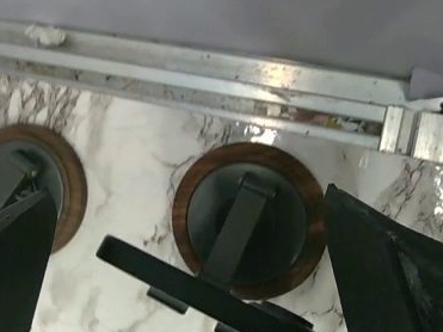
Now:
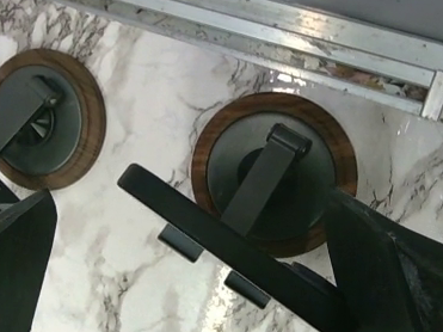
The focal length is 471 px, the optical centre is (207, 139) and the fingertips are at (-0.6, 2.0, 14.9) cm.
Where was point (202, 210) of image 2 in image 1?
[178, 269]
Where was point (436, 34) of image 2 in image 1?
[385, 70]
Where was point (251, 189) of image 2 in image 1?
[229, 236]
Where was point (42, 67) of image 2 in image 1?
[21, 141]
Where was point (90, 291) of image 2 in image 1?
out of view
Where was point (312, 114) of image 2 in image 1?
[278, 159]
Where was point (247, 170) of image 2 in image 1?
[224, 219]
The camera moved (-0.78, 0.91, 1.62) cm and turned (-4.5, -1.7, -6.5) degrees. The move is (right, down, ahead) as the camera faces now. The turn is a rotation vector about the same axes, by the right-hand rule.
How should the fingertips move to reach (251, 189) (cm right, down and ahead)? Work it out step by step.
Match in image 1: (229, 236)
Lens distortion: small
With the camera's turn undone = (229, 236) rotated by (4.5, 1.7, 6.5) degrees = (234, 201)
Disparity in x = 234 − 251 = -17 px
Pixels from centre = 234 − 207 = 27 px
Depth = (focal length × move right − pixels from centre × move ahead) ÷ disparity = (471 × (-0.78) − 27 × 1.62) ÷ (-17) = (-367.38 − 43.74) ÷ (-17) = -411.12 ÷ (-17) = 24.2 cm
Right of the camera = (x − centre x) × depth ÷ focal length = (251 − 207) × 24.2 ÷ 471 = 2.3 cm
Down from the camera = (y − centre y) × depth ÷ focal length = (189 − 139) × 24.2 ÷ 471 = 2.6 cm
Offset = (right, down, depth) − fingertips = (2.3, 2.6, 24.2) − (-0.6, 2.0, 14.9) = (2.9, 0.6, 9.3) cm
Is that point where the fingertips would close? no
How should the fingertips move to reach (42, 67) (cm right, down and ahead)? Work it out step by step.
Match in image 1: (21, 141)
Lens distortion: small
With the camera's turn undone = (21, 141) rotated by (4.5, 1.7, 6.5) degrees = (39, 84)
Disparity in y = 84 − 67 = 17 px
Pixels from centre = 84 − 139 = -55 px
Depth = (focal length × move down − pixels from centre × move ahead) ÷ disparity = (471 × 0.91 − (-55) × 1.62) ÷ 17 = (428.61 − (-89.1)) ÷ 17 = 517.71 ÷ 17 = 30.5 cm
Right of the camera = (x − centre x) × depth ÷ focal length = (42 − 207) × 30.5 ÷ 471 = -10.7 cm
Down from the camera = (y − centre y) × depth ÷ focal length = (67 − 139) × 30.5 ÷ 471 = -4.7 cm
Offset = (right, down, depth) − fingertips = (-10.7, -4.7, 30.5) − (-0.6, 2.0, 14.9) = (-10.1, -6.7, 15.6) cm
Is that point where the fingertips would close? no
